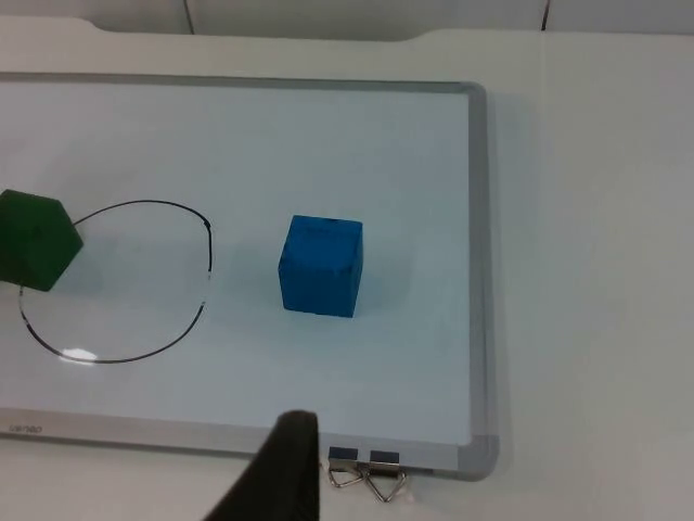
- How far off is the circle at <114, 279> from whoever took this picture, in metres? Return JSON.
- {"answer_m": 0.498}
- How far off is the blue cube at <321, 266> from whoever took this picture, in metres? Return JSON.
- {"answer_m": 0.426}
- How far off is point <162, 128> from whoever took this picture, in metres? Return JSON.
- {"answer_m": 0.614}
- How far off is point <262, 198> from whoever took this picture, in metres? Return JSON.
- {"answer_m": 0.548}
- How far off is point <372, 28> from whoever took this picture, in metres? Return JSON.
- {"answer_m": 0.749}
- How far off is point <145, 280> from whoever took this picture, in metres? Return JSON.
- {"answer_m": 0.495}
